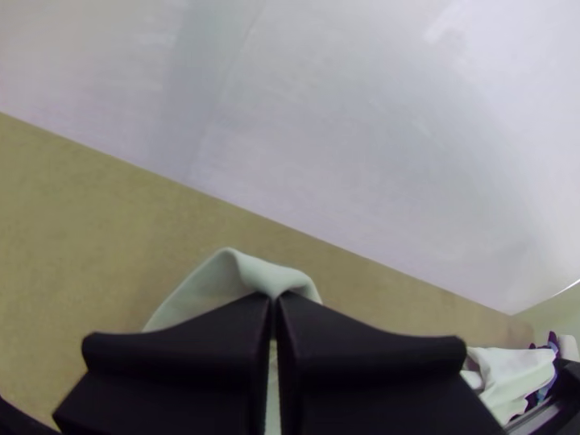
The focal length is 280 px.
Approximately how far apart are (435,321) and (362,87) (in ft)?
0.92

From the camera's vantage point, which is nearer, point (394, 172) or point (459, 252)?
point (394, 172)

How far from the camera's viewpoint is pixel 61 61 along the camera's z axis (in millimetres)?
219

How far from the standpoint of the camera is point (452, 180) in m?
0.34

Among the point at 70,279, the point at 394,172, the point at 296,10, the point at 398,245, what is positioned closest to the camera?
the point at 70,279

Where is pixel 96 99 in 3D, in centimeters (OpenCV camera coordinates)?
(-24.6, -15.5, 27.0)

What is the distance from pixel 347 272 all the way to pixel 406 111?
0.19 m

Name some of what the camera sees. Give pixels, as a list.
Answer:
- cloth (232, 273)

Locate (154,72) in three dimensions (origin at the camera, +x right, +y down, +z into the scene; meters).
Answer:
(-0.148, -0.163, 0.252)

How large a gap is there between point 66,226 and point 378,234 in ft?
1.40

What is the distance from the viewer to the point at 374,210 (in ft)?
1.33

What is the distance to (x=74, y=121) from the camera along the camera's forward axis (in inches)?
11.42

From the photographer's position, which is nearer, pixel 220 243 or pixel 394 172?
pixel 220 243

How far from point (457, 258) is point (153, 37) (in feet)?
2.03

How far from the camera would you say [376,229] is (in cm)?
43.7

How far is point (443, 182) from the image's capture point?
1.150 feet

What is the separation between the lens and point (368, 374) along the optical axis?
0.04 meters

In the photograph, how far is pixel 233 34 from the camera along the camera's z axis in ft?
0.73
